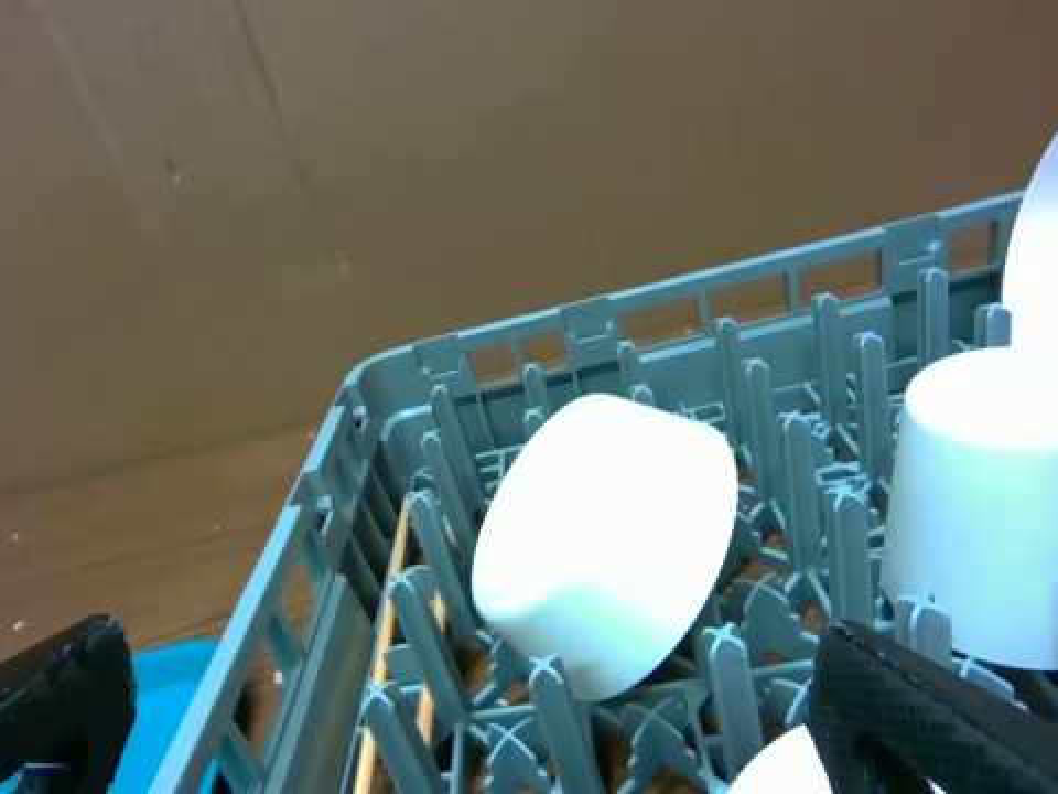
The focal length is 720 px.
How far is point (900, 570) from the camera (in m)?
0.249
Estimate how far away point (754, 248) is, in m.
0.567
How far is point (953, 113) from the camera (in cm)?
51.6
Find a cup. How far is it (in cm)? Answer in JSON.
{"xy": [1017, 481], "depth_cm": 20.4}
